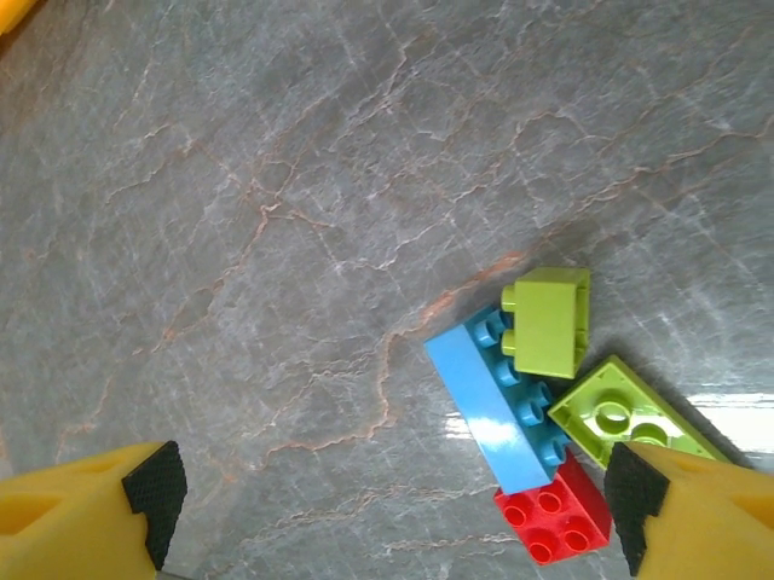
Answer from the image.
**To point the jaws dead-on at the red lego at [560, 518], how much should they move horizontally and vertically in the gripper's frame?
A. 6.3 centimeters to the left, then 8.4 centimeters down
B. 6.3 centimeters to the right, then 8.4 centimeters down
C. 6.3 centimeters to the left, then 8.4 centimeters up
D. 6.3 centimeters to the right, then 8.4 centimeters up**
B

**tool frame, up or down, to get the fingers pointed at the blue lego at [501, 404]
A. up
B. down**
B

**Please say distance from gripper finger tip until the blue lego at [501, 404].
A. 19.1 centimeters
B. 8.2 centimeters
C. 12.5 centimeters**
B

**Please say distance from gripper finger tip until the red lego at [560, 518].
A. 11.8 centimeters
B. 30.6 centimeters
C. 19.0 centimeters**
A

